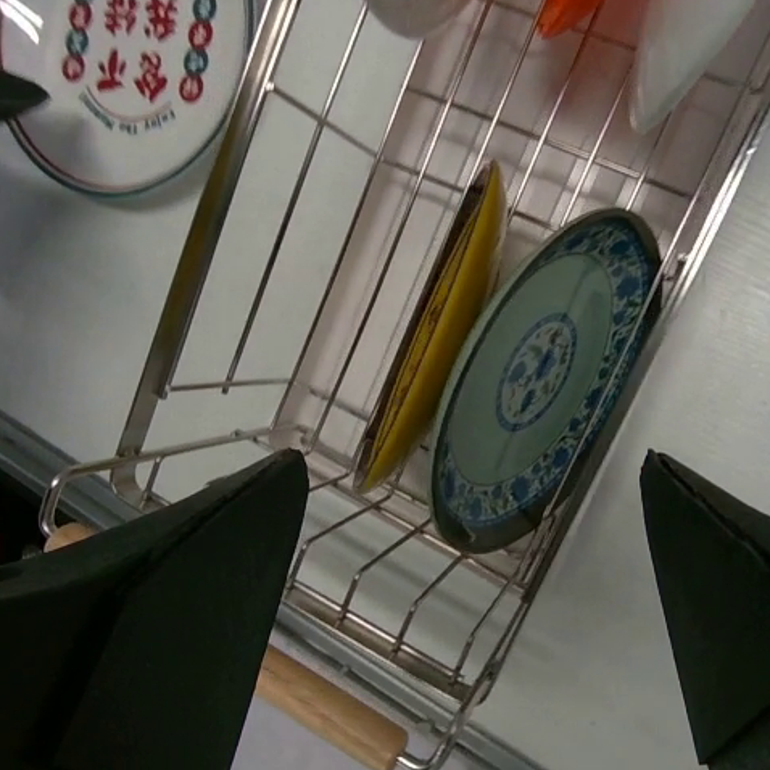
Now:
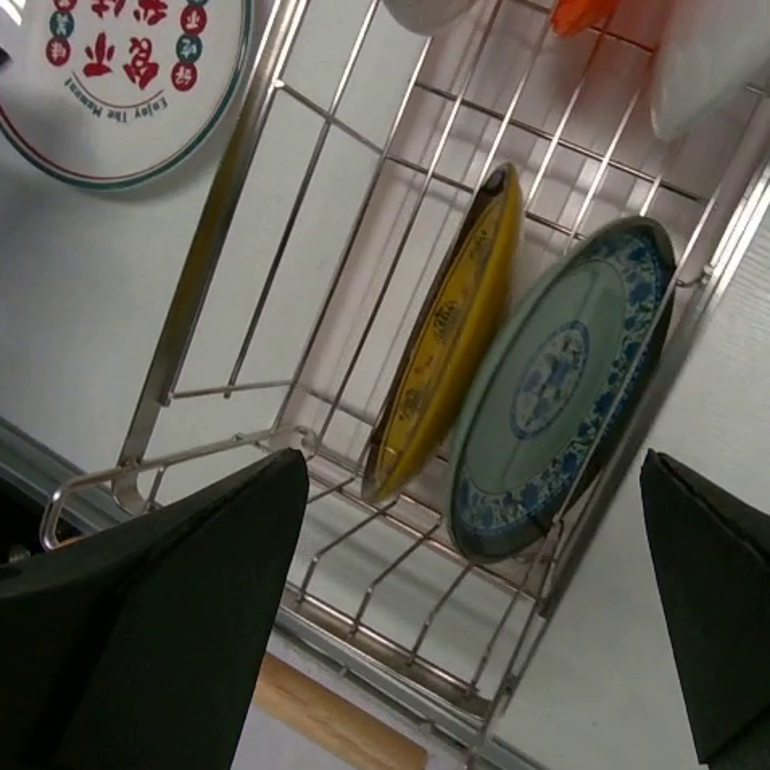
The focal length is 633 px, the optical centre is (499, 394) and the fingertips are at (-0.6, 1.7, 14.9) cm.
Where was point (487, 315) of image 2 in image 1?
[468, 306]
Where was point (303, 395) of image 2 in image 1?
[303, 394]
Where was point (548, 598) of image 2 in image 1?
[529, 585]
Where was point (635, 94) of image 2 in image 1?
[619, 92]
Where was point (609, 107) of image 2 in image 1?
[598, 107]
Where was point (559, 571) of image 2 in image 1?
[541, 559]
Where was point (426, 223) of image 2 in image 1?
[421, 224]
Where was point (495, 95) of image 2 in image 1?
[487, 100]
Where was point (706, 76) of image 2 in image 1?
[673, 67]
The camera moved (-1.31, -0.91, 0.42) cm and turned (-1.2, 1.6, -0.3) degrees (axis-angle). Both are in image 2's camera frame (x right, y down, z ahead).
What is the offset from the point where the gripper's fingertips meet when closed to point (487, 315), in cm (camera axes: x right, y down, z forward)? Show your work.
Match in image 1: (468, 306)
Lens distortion: small
Without the rotation = (468, 306) rotated by (1.2, -1.6, 0.3) degrees = (451, 292)
Shift in x = 451 − 487 = -36 px
Pixels from centre = 451 − 499 = -48 px
Depth = (focal length × move right − pixels from centre × move ahead) / shift = (633 × (-1.31) − (-48) × 0.42) / (-36) = (-829.23 − (-20.16)) / (-36) = -809.07 / (-36) = 22.5 cm
Right of the camera = (x − centre x) × depth / focal length = (487 − 499) × 22.5 / 633 = -0.4 cm
Down from the camera = (y − centre y) × depth / focal length = (315 − 394) × 22.5 / 633 = -2.8 cm
Offset = (right, down, depth) − fingertips = (-0.4, -2.8, 22.5) − (-0.6, 1.7, 14.9) = (0.2, -4.5, 7.6) cm
Is that point where the fingertips would close? no
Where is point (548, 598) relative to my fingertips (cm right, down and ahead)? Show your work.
Match in image 1: (529, 585)
Lens distortion: small
Without the rotation = (529, 585) rotated by (1.2, -1.6, 0.3) degrees = (510, 571)
Shift in x = 510 − 548 = -38 px
Pixels from centre = 510 − 499 = 11 px
Depth = (focal length × move right − pixels from centre × move ahead) / shift = (633 × (-1.31) − 11 × 0.42) / (-38) = (-829.23 − 4.62) / (-38) = -833.85 / (-38) = 21.9 cm
Right of the camera = (x − centre x) × depth / focal length = (548 − 499) × 21.9 / 633 = 1.7 cm
Down from the camera = (y − centre y) × depth / focal length = (598 − 394) × 21.9 / 633 = 7.1 cm
Offset = (right, down, depth) − fingertips = (1.7, 7.1, 21.9) − (-0.6, 1.7, 14.9) = (2.3, 5.4, 7.0) cm
Is that point where the fingertips would close? no
